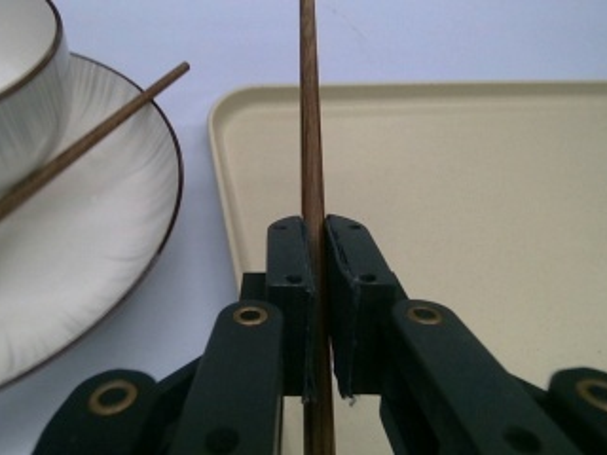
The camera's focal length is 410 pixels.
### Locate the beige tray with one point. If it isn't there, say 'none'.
<484, 190>

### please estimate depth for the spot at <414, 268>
Around 7.7 in.

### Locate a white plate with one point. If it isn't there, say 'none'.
<59, 285>

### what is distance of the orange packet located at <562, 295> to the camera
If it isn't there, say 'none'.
none

